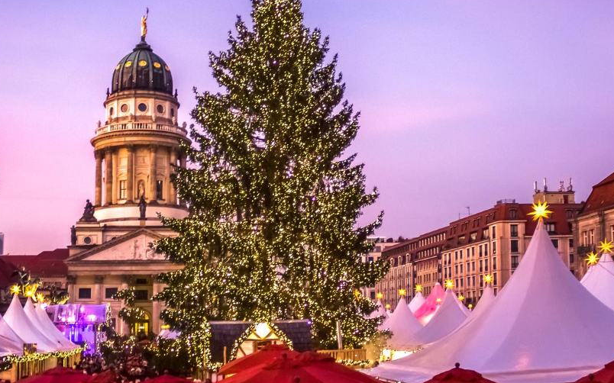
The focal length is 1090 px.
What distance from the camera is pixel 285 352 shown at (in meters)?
19.3

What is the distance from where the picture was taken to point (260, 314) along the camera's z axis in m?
36.4

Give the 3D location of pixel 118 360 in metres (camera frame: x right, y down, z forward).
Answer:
(-7.72, 6.94, 44.62)

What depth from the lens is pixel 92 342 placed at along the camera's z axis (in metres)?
69.6

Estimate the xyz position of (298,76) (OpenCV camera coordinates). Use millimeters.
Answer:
(-309, -3997, 38018)

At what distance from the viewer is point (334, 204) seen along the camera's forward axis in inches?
1441

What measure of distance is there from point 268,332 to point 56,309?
40136mm

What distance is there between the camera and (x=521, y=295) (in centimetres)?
2068

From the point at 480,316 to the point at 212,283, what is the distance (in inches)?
648

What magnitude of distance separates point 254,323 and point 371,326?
4.48 meters

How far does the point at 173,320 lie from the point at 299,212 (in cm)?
564

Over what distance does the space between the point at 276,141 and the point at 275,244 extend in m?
3.70

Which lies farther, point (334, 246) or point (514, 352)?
point (334, 246)

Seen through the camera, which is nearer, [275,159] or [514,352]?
[514,352]

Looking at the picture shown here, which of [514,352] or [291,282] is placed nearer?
[514,352]

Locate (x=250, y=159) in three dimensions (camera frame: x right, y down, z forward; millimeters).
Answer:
(-1960, -1116, 37573)

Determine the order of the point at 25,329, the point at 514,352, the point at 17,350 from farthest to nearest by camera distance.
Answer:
the point at 25,329
the point at 17,350
the point at 514,352

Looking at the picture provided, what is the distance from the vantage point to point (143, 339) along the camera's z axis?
62.1 metres

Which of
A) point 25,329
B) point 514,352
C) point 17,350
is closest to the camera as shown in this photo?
point 514,352

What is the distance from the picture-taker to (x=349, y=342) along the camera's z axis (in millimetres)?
36949

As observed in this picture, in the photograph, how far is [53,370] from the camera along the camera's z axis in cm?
1865

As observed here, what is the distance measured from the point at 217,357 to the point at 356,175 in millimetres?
8563

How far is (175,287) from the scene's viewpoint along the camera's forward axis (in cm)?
3717
